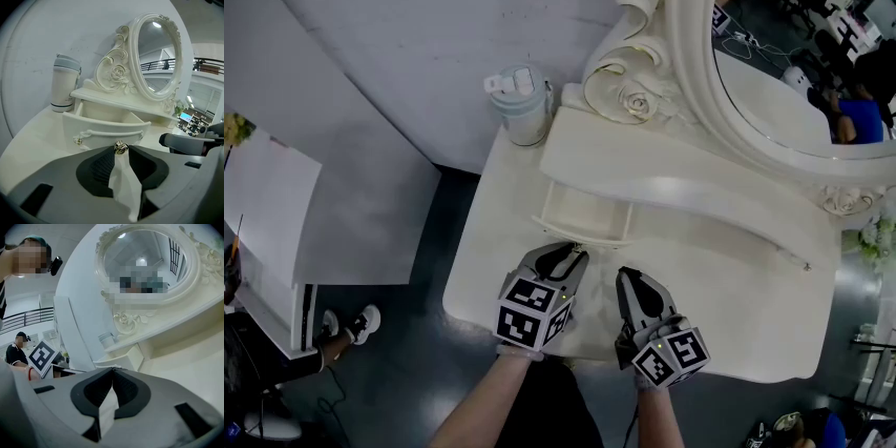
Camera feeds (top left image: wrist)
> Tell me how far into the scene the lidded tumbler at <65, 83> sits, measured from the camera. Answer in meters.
0.180 meters
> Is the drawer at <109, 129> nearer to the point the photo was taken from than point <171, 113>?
yes
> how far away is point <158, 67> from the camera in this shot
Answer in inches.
126.8 inches
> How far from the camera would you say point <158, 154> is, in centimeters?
5.7 centimeters
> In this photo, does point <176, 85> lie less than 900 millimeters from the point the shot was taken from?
yes
